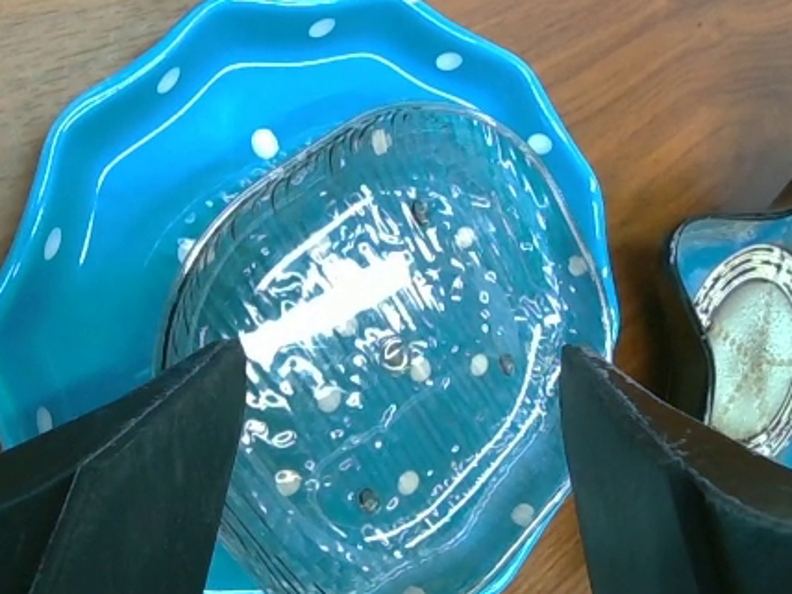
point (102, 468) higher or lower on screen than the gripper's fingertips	lower
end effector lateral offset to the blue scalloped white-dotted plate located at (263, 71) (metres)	left: 0.040
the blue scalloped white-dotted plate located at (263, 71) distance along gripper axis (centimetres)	8.7
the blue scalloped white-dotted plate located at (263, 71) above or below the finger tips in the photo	above
